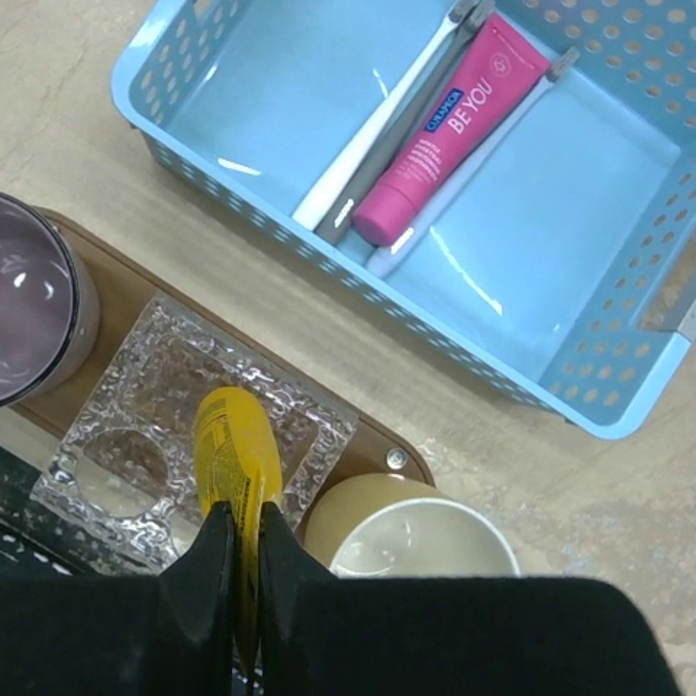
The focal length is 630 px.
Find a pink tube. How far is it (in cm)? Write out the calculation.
Position in the image: (500, 68)
Opposite edges: (374, 243), (521, 38)
Size in pixels = sqrt((521 - 374)**2 + (243 - 38)**2) = 252 px
Physical size ~ 15.1 cm
Depth = focal length * physical size / size in pixels = 630 * 15.1 / 252 = 37.8 cm
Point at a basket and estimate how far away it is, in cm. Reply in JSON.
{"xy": [611, 213], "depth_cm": 38.3}
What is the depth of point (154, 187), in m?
0.361
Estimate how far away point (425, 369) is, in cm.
37.6
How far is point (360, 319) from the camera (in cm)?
37.2
